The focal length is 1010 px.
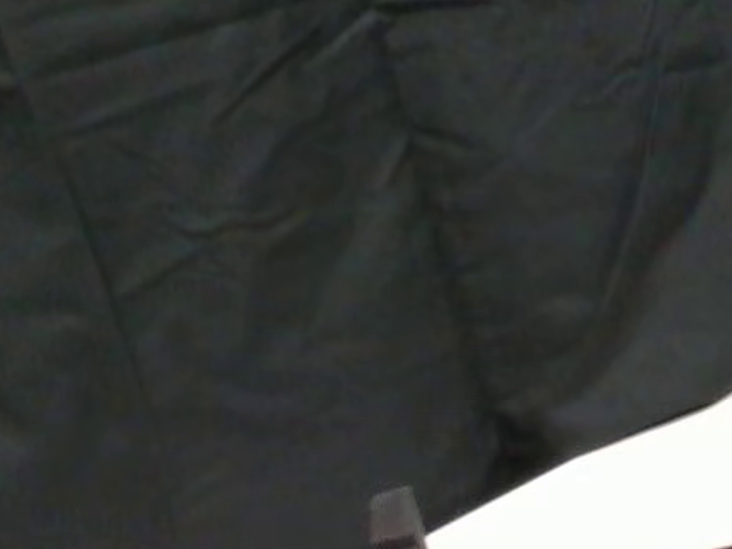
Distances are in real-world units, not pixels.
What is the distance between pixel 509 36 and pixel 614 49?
0.187 ft

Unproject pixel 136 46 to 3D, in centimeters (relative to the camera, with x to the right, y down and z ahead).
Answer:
(-9.4, -9.3, 41.8)

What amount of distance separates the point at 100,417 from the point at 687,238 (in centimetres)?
31.1

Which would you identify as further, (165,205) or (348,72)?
(348,72)

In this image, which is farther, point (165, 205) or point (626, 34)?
point (626, 34)

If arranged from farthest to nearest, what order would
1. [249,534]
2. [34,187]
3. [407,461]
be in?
[407,461], [249,534], [34,187]

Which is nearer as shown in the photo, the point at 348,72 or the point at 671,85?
the point at 348,72

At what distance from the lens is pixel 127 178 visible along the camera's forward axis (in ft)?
1.381

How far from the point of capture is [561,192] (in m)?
0.517

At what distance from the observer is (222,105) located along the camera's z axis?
44.0 centimetres

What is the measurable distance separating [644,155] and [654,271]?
0.061 meters

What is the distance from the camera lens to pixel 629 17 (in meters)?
0.515

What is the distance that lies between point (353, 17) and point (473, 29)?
6.1 cm

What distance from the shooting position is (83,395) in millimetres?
424

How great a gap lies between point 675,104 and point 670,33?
0.118ft

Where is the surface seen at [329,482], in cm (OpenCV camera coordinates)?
(-1.7, 9.9, 48.4)

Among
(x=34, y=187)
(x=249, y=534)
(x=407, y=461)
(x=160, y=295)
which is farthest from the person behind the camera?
(x=407, y=461)

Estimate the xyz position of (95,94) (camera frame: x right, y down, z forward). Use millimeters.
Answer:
(-108, -72, 412)

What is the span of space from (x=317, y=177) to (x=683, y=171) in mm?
200

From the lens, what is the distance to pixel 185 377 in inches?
17.44

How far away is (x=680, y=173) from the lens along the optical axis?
21.01 inches

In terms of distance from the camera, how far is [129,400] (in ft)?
1.420

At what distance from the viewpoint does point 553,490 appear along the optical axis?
508 mm
